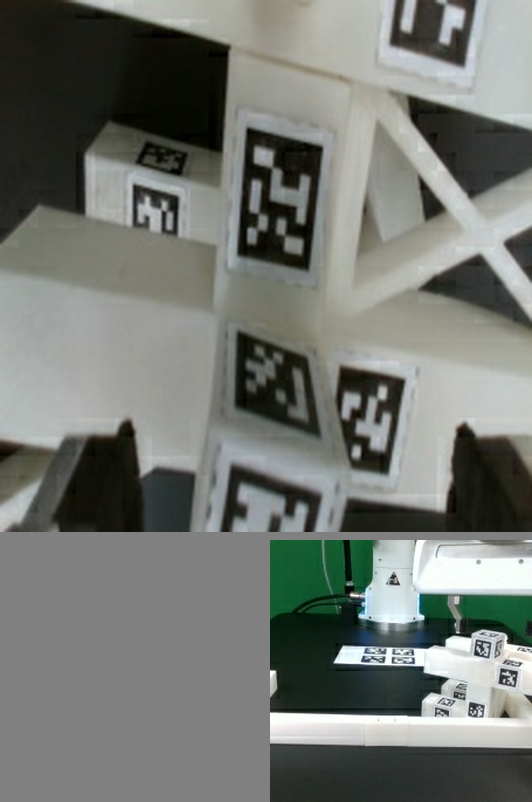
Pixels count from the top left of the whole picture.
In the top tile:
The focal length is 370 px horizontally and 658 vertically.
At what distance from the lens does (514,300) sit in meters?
0.220

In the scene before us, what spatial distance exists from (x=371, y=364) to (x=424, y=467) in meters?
0.027

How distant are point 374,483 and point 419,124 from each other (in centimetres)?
11.9

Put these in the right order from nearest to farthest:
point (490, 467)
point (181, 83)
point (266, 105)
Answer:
point (490, 467) < point (266, 105) < point (181, 83)

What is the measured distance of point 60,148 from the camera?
18.8cm

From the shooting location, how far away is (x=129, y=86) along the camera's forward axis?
0.605 feet

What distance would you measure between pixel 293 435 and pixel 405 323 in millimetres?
53

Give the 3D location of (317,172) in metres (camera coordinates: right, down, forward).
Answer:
(0.012, -0.013, 0.095)

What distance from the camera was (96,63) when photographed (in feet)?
0.595

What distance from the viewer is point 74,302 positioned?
9.8 centimetres

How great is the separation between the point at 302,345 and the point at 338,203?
2.5cm

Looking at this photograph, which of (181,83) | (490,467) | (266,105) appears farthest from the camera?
(181,83)

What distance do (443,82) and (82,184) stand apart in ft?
0.560

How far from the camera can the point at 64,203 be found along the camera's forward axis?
19.3cm

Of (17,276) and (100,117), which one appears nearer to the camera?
(17,276)

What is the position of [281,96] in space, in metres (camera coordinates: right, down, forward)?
(0.003, -0.023, 0.091)

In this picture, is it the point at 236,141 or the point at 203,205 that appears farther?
the point at 203,205

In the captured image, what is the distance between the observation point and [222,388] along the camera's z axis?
0.081m

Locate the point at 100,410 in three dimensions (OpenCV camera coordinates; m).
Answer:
(-0.046, 0.023, 0.104)

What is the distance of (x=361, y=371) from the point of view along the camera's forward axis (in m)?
0.107

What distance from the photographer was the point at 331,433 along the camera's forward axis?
8.3 centimetres

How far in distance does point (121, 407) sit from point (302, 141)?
0.064 m

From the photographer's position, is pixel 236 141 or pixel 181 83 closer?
pixel 236 141
